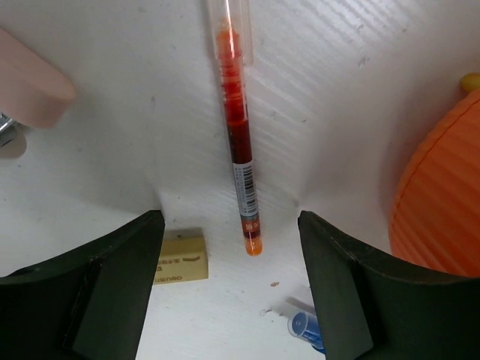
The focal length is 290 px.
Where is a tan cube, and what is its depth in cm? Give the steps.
Pixel: (181, 259)
Opposite edges: (178, 238), (181, 280)
Apparent span = √((181 - 178)² + (280 - 238)²) = 42 px
Physical span ≈ 2.3 cm
Depth = focal length · physical span / apparent span = 290 · 2.3 / 42 = 15.9 cm
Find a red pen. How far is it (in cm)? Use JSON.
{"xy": [238, 135], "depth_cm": 12.3}
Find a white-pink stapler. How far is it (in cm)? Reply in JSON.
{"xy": [30, 83], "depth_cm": 9.4}
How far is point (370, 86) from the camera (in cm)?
12.5
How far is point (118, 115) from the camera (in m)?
0.122
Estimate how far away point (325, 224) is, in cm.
11.8
